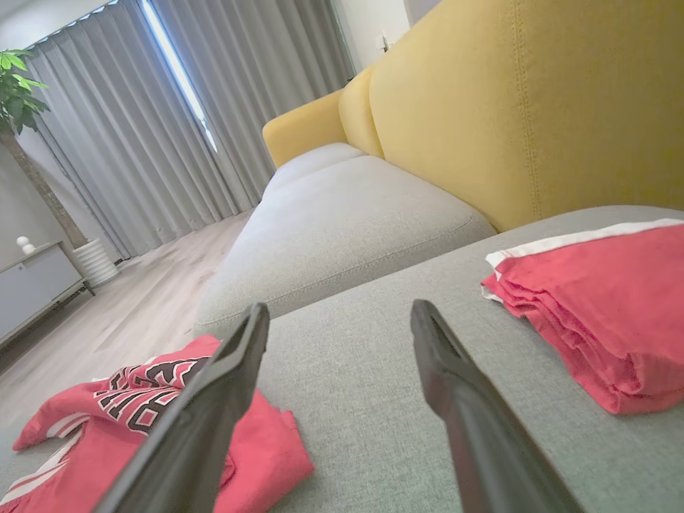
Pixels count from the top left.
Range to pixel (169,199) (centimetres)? 354.7cm
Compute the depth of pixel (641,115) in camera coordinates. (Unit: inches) 18.3in
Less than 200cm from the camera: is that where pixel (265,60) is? no
